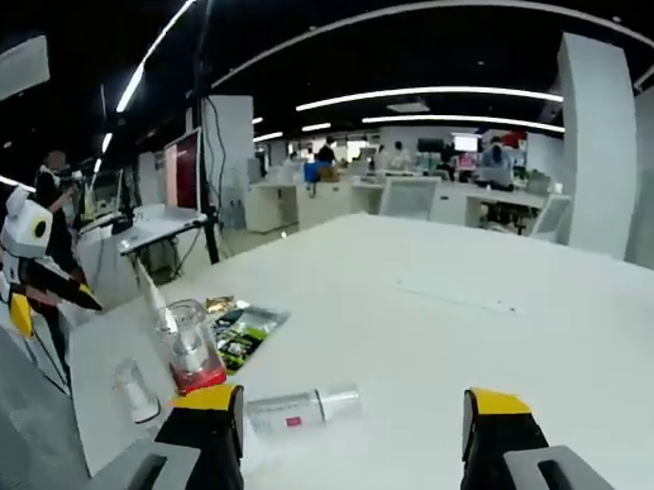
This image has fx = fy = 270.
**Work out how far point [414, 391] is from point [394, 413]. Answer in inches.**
About 1.6 in.

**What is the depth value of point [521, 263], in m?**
Somewhere near 0.568 m.

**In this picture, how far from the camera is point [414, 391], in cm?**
25.4 cm, roughly.

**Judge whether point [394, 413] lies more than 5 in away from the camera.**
Yep.

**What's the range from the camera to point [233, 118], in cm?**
Its depth is about 422.7 cm.

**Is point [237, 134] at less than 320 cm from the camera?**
Nope.

